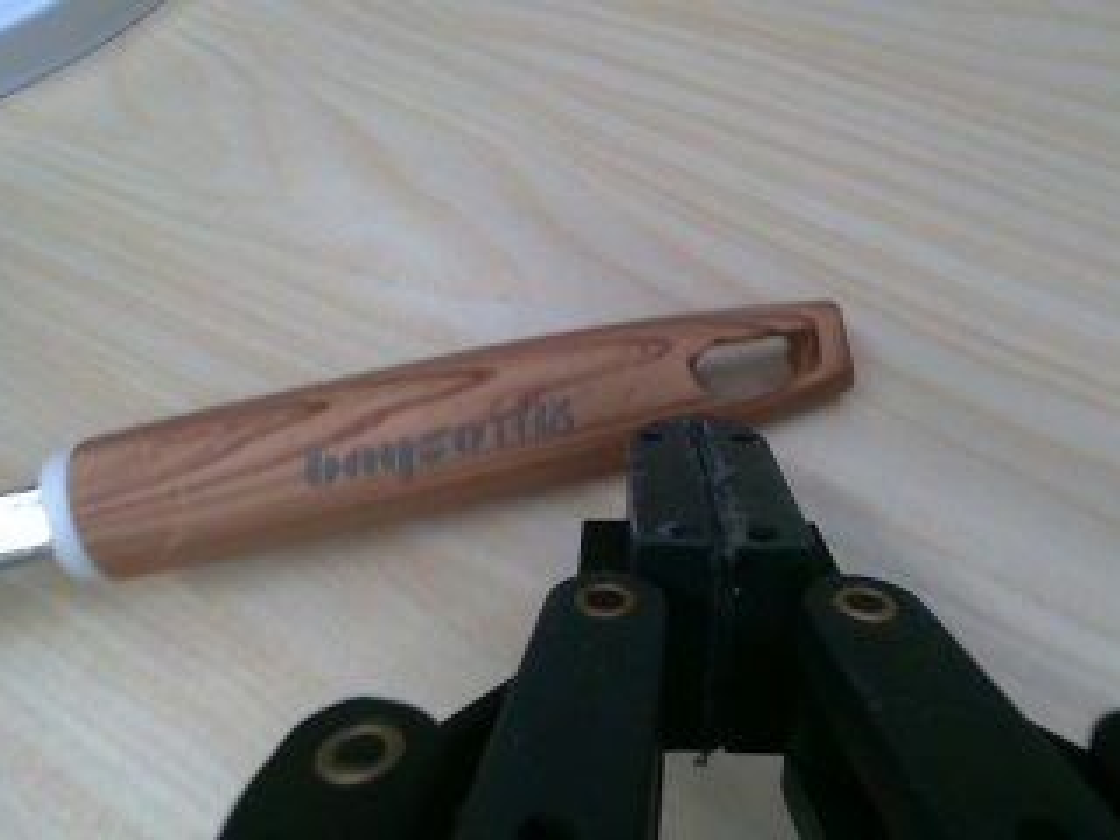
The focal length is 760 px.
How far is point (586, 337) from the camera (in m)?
0.121
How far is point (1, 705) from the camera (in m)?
0.114
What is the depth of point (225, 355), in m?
0.138
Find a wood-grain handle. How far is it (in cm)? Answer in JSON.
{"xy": [418, 439], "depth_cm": 11.2}
